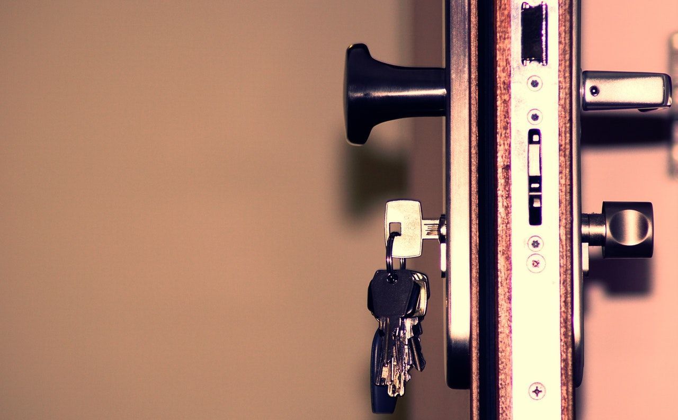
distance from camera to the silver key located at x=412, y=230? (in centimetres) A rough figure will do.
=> 43cm
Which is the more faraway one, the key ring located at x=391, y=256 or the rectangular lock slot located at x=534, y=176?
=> The key ring
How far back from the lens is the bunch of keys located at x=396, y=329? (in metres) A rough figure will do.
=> 0.43m
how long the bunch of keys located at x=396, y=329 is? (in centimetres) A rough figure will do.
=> 9cm
